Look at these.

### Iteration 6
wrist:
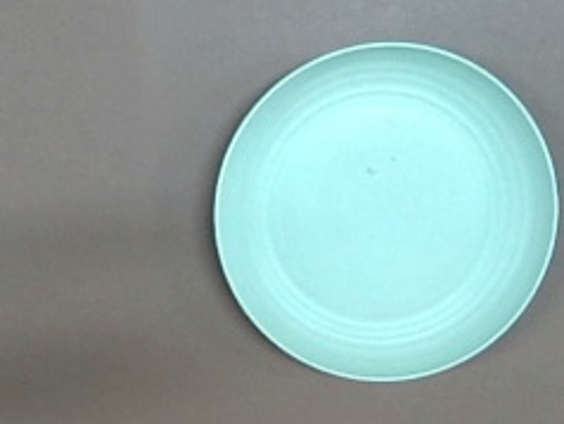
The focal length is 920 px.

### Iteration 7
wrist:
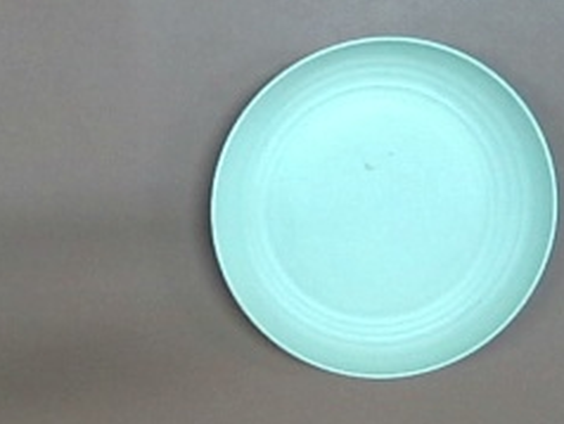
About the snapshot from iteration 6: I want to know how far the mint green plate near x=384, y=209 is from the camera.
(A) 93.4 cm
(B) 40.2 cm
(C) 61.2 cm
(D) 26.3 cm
C
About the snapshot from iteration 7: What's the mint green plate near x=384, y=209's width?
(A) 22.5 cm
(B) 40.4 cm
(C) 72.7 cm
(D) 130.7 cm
A
